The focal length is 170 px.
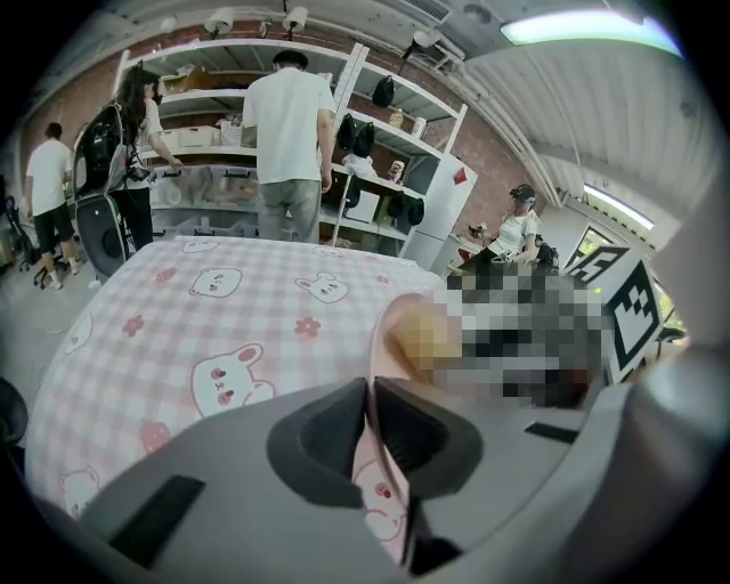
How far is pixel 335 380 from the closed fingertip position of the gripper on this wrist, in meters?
0.090

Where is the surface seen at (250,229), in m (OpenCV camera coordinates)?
(-0.894, -0.498, 1.166)

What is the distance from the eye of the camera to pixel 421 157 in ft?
4.938

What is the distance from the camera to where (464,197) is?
1575 mm

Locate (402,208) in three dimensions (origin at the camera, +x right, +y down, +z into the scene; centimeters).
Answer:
(33.5, -75.4, 141.6)

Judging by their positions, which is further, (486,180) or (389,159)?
(486,180)

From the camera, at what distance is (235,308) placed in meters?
0.205

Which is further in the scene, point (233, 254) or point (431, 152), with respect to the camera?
point (431, 152)

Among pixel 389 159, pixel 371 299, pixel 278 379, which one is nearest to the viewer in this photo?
pixel 278 379

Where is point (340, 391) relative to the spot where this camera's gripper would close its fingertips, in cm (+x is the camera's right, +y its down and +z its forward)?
(-2.1, 0.0, -2.4)

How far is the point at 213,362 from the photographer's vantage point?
0.464 feet

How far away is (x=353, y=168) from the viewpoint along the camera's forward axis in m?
1.138

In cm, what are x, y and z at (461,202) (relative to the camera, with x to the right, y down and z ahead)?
(106.0, -99.1, 160.6)

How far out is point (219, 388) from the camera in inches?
4.93

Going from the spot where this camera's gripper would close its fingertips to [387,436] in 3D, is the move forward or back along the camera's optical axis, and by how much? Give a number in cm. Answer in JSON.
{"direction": "back", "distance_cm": 2.4}

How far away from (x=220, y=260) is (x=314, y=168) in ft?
2.353

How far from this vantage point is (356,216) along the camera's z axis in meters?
1.481

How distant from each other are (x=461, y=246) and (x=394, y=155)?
57.04 inches

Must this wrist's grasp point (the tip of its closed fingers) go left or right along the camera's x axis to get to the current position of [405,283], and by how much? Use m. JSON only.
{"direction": "right", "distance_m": 0.094}

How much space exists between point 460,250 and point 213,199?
271.8cm

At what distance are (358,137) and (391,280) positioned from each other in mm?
1240

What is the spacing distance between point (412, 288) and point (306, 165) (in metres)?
0.768

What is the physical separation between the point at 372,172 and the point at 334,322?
147.5 centimetres

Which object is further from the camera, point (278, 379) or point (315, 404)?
point (278, 379)

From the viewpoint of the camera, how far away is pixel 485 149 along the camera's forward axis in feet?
5.773

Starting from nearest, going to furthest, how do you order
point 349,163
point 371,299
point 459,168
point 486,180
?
point 371,299, point 349,163, point 459,168, point 486,180

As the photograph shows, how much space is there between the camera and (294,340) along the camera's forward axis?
202mm
